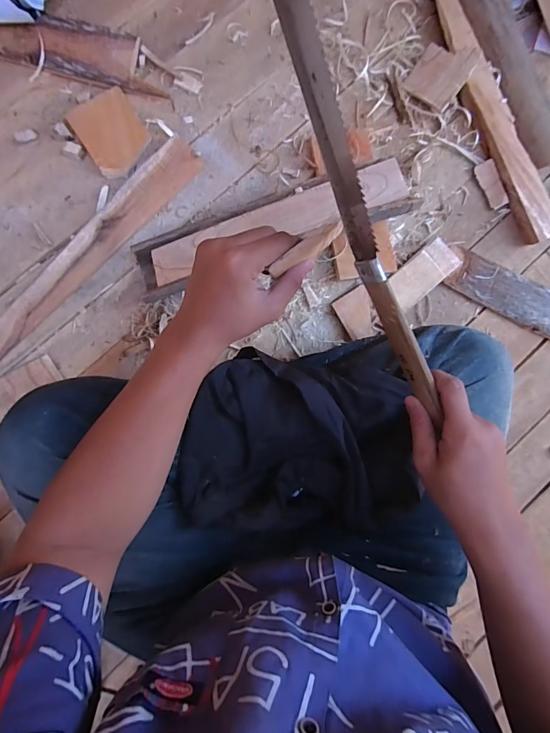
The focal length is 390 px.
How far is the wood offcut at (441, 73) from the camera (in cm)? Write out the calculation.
Endpoints: (472, 49), (431, 109)
Physical size ≈ 11.9 cm
Apparent size = √((472 - 431)² + (109 - 49)²) = 73 px
Depth = focal length · physical size / apparent size = 390 · 11.9 / 73 = 63.6 cm
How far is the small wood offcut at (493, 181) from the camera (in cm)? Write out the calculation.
Endpoints: (481, 163), (500, 209)
Physical size ≈ 8.4 cm
Apparent size = √((500 - 481)² + (209 - 163)²) = 50 px
Depth = focal length · physical size / apparent size = 390 · 8.4 / 50 = 65.5 cm
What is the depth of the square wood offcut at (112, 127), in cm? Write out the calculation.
Endpoints: (79, 104), (128, 172)
Physical size ≈ 12.7 cm
Apparent size = √((128 - 79)² + (172 - 104)²) = 84 px
Depth = focal length · physical size / apparent size = 390 · 12.7 / 84 = 59.0 cm
